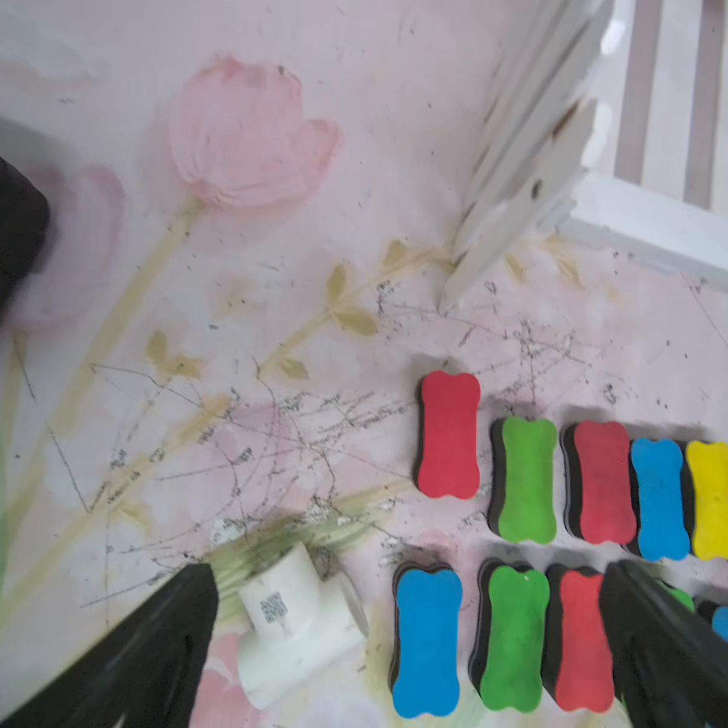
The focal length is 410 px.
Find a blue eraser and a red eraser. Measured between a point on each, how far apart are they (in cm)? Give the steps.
Blue eraser: pixel (426, 688), depth ≈ 22.9 cm
Red eraser: pixel (450, 395), depth ≈ 25.1 cm
Difference across the image ≈ 15.3 cm
Depth difference = 25.1 - 22.9 = 2.2 cm
Distance = sqrt(difference across the image^2 + depth difference^2) = sqrt(15.3^2 + 2.2^2) = 15.5 cm
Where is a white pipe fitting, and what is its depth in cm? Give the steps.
Pixel: (309, 620)
Edge pixels: (256, 577), (319, 670)
Size in pixels = sqrt((319 - 256)^2 + (670 - 577)^2) = 112 px
True size ≈ 5.5 cm
Distance from the camera = focal length * true size / size in pixels = 410 * 5.5 / 112 = 20.1 cm
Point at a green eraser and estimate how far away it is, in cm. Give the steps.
Pixel: (523, 519)
Edge pixels: (493, 479), (552, 480)
Size in pixels = sqrt((552 - 493)^2 + (480 - 479)^2) = 59 px
True size ≈ 3.6 cm
Distance from the camera = focal length * true size / size in pixels = 410 * 3.6 / 59 = 25.0 cm
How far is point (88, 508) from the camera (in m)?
0.23
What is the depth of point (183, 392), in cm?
24.6
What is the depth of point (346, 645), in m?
0.21
